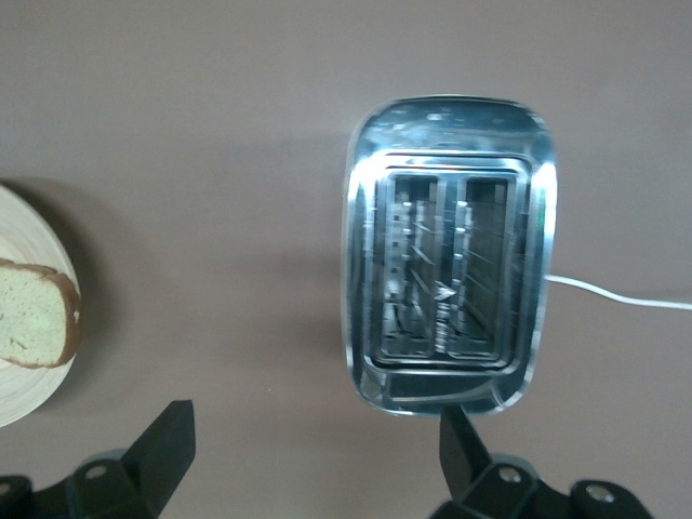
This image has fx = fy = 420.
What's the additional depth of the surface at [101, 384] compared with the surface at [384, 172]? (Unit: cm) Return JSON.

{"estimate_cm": 22.9}

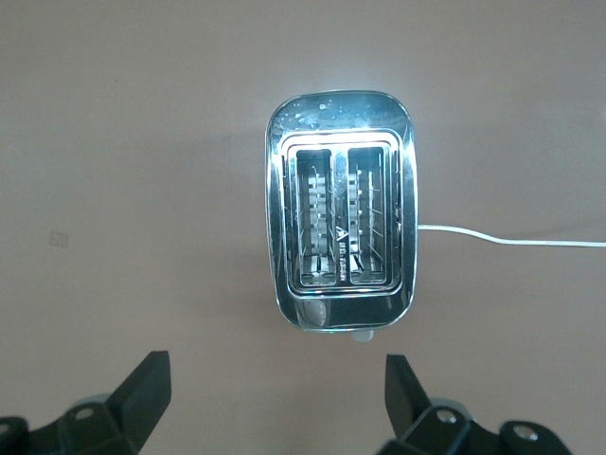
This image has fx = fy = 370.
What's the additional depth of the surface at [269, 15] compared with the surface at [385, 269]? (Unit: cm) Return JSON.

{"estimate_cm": 13.2}

